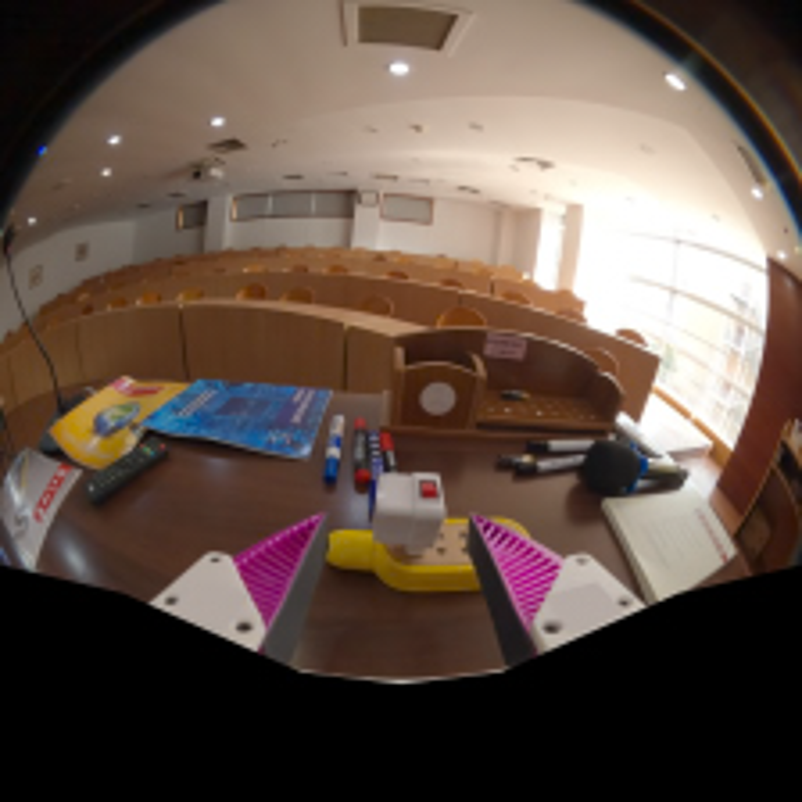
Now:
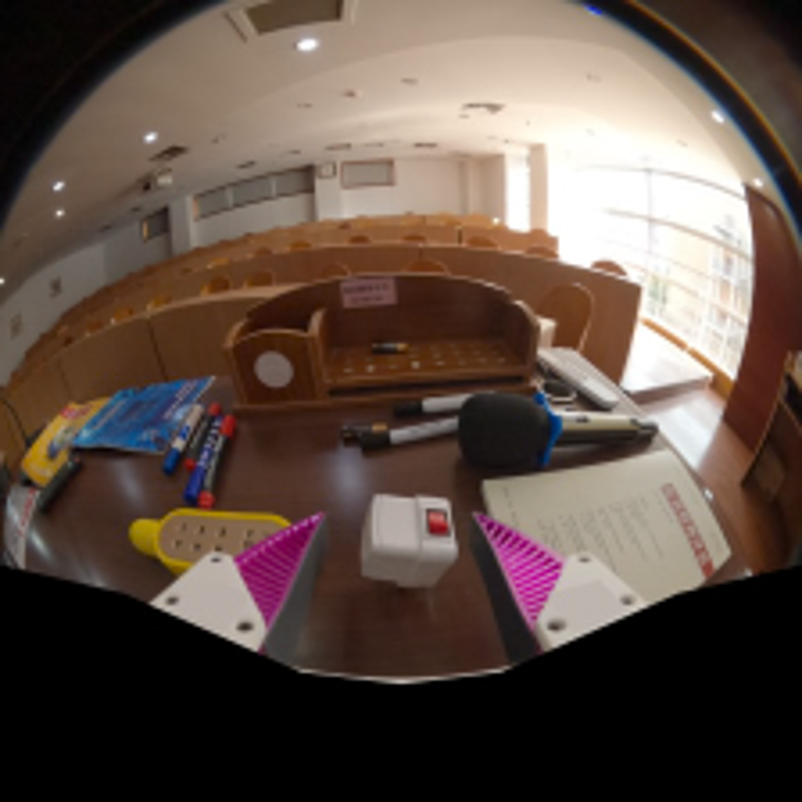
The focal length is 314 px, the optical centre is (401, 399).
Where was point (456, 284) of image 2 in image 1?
[566, 353]
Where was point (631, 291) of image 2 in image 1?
[650, 361]
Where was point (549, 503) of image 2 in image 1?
[640, 514]
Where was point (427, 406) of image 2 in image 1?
[553, 446]
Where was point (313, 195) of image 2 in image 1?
[351, 220]
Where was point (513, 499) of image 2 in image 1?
[624, 512]
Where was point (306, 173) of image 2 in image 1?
[347, 197]
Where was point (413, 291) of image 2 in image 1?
[535, 352]
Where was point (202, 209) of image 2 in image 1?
[239, 212]
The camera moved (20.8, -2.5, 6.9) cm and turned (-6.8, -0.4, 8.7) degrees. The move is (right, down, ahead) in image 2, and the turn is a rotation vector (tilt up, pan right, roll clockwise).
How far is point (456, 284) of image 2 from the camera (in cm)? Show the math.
Match in image 1: (566, 353)
Lens distortion: too large to triangulate
Estimated depth ≈ 43.0 cm
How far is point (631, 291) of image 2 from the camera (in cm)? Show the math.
Match in image 1: (650, 361)
Lens distortion: too large to triangulate
Estimated depth ≈ 159.1 cm
